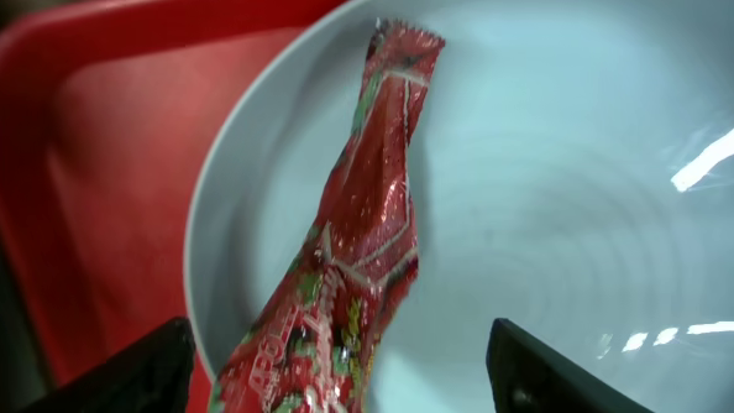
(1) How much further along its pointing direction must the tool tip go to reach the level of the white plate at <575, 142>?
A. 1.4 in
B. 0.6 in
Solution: A
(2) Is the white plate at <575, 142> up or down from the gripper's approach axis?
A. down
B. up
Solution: B
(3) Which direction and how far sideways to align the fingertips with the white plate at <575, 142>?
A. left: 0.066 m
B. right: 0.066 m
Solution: B
